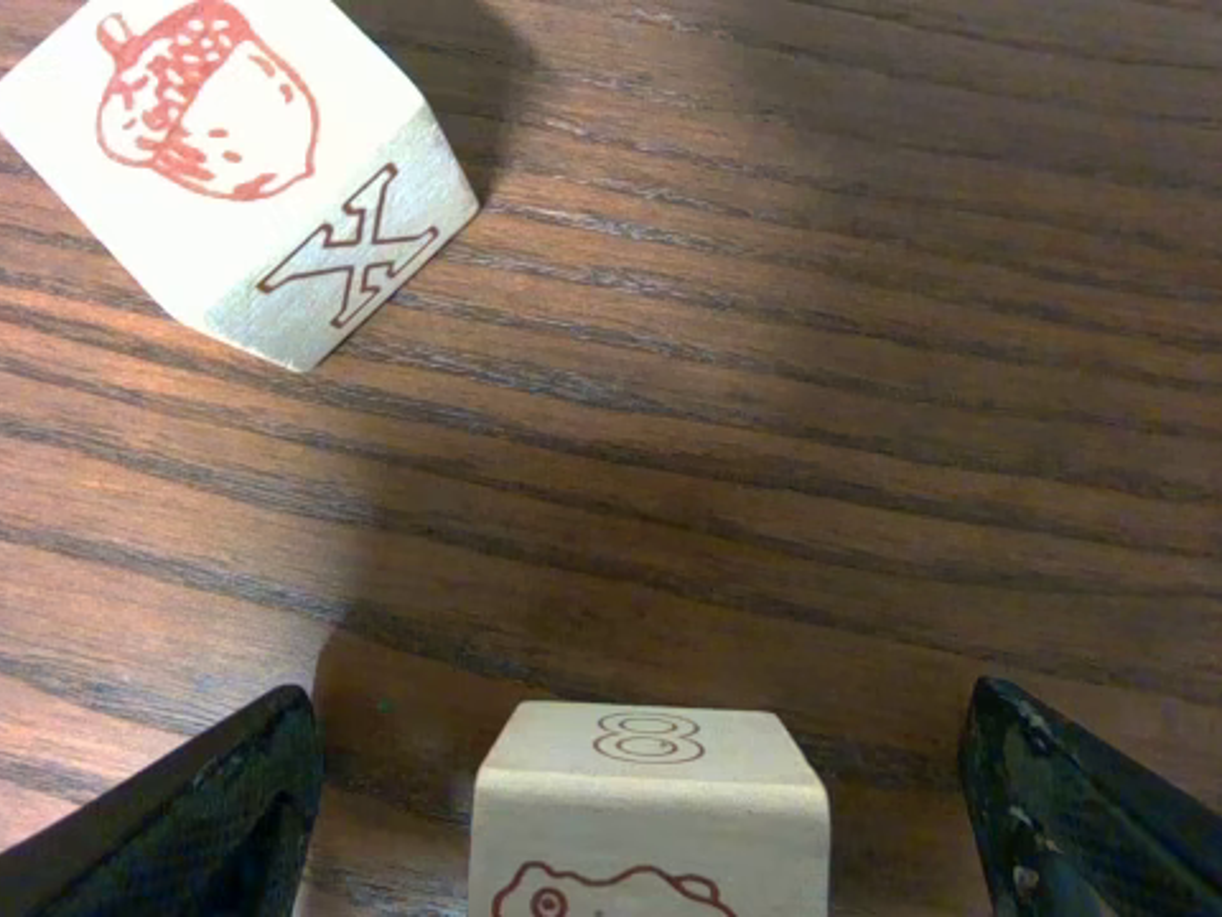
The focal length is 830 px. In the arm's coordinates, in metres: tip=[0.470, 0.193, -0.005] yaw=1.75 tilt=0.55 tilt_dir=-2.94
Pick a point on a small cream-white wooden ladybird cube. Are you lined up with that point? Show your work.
Small cream-white wooden ladybird cube: pixel (650, 806)
Where the gripper would land: (621, 758)
Offset right in the image ≈ 0.003 m
Offset up in the image ≈ 0.003 m
Image right, in the arm's axes = (cos(yaw), sin(yaw)) = (cos(1.75), sin(1.75)) = (-0.178, 0.984)
Image up, in the arm's axes = (-sin(yaw), cos(yaw)) = (-0.984, -0.178)
Move = offset right × image right + offset up × image up = 0.003 × (-0.178, 0.984) + 0.003 × (-0.984, -0.178) = (-0.003, 0.002) m
New position = tip + move = (0.470, 0.193) + (-0.003, 0.002) = (0.467, 0.195) m
Distance to move = √((-0.003)² + 0.002²) = 0.004 m
Lined up (within 0.02 m)? 0.004 < 0.02, so yes
